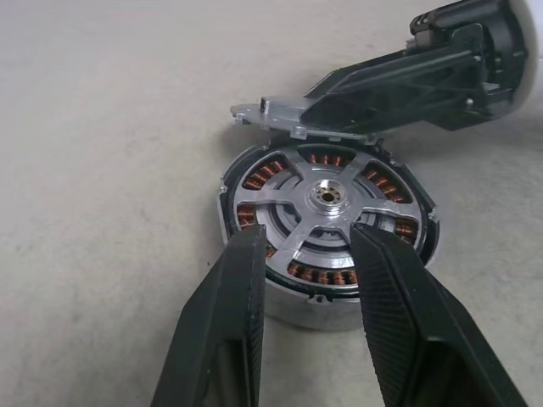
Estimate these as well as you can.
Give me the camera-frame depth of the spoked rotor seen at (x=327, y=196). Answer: 11.7 cm
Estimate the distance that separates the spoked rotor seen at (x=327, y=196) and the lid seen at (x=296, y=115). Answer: 3.7 cm
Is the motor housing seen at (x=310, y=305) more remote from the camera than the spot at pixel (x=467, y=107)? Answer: No
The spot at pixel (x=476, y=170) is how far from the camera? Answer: 15.3 cm
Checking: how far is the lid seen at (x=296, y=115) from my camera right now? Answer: 13.2 cm
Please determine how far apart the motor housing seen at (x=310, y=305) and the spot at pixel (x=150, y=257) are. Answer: 6.2 cm
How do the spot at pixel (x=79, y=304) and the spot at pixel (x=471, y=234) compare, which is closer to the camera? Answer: The spot at pixel (x=79, y=304)
